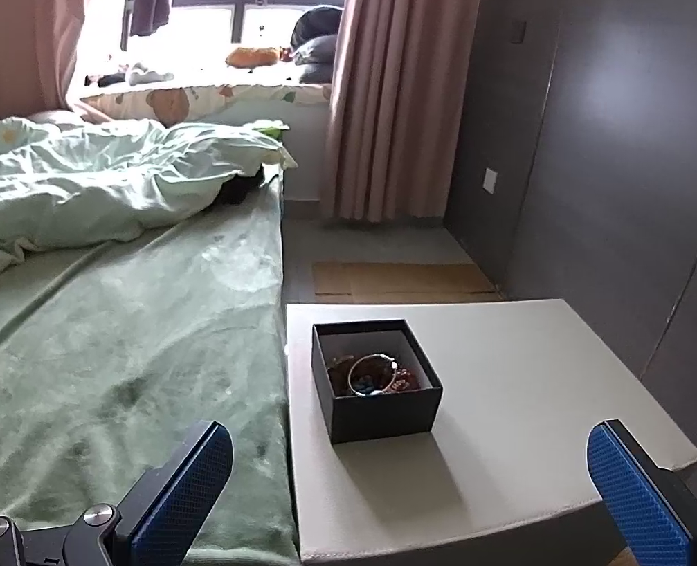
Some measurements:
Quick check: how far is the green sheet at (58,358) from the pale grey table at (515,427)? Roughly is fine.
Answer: roughly 53 cm
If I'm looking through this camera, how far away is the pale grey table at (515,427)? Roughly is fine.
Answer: roughly 39 cm
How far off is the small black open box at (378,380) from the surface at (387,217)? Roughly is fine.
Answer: roughly 156 cm
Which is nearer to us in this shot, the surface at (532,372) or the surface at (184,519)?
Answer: the surface at (184,519)
